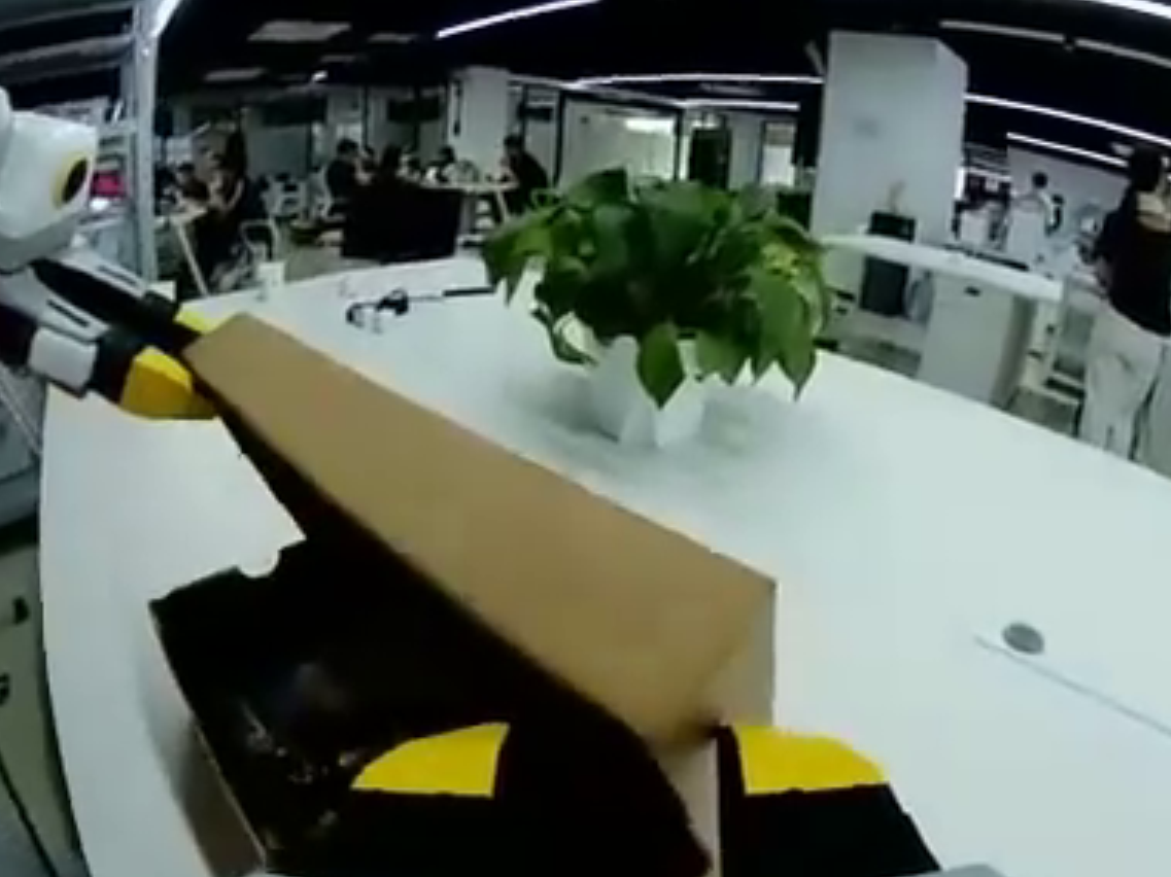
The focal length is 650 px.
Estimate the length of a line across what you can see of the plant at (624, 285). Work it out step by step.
True size ≈ 35.7 cm
Edges: (486, 261), (824, 320)
Size in pixels = √((824 − 486)² + (320 − 261)²) = 343 px
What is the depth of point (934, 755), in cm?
33.9
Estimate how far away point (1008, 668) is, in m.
0.406
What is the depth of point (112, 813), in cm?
23.8
